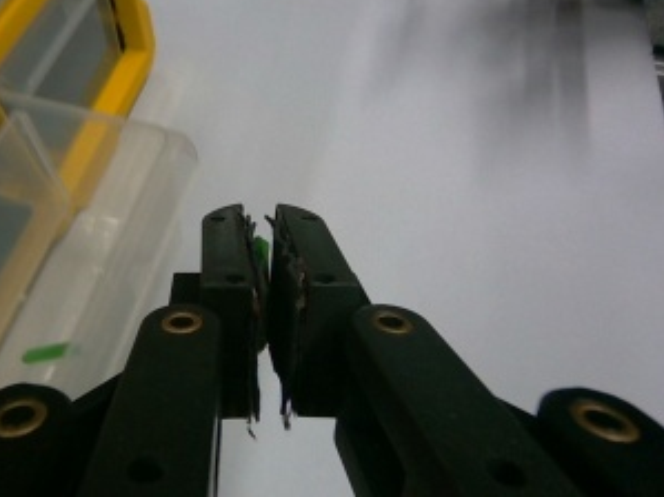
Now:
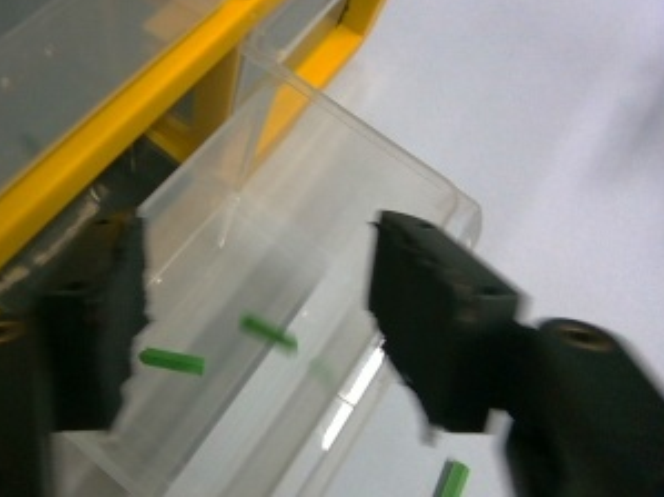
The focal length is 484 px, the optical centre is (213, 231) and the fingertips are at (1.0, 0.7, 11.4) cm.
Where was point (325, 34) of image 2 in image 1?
[114, 60]
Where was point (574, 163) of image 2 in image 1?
[355, 84]
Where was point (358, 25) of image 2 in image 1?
[139, 43]
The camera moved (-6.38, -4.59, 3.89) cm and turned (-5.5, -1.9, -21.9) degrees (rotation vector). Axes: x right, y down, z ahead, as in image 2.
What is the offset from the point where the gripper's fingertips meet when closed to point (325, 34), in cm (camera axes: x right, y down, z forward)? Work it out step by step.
Match in image 1: (114, 60)
Lens distortion: small
With the camera's turn undone = (114, 60) rotated by (5.5, 1.9, 21.9) degrees = (209, -15)
Shift in x = 209 - 325 = -116 px
Pixels from centre = 209 - 213 = -4 px
Depth = (focal length × move right - pixels from centre × move ahead) / shift = (484 × (-6.38) - (-4) × 3.89) / (-116) = (-3087.92 - (-15.56)) / (-116) = -3072.36 / (-116) = 26.5 cm
Right of the camera = (x - centre x) × depth / focal length = (325 - 213) × 26.5 / 484 = 6.1 cm
Down from the camera = (y - centre y) × depth / focal length = (34 - 231) × 26.5 / 484 = -10.8 cm
Offset = (right, down, depth) - fingertips = (6.1, -10.8, 26.5) - (1.0, 0.7, 11.4) = (5.1, -11.5, 15.1) cm
Between the fingers? no
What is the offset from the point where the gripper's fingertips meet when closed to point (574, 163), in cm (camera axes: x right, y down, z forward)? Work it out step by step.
Match in image 1: (355, 84)
Lens distortion: small
With the camera's turn undone = (355, 84) rotated by (5.5, 1.9, 21.9) degrees = (432, 101)
Shift in x = 432 - 574 = -142 px
Pixels from centre = 432 - 213 = 219 px
Depth = (focal length × move right - pixels from centre × move ahead) / shift = (484 × (-6.38) - 219 × 3.89) / (-142) = (-3087.92 - 851.91) / (-142) = -3939.83 / (-142) = 27.7 cm
Right of the camera ≈ 20.9 cm
Down from the camera ≈ -4.0 cm
Offset = (right, down, depth) - fingertips = (20.9, -4.0, 27.7) - (1.0, 0.7, 11.4) = (19.9, -4.7, 16.3) cm
Between the fingers? no
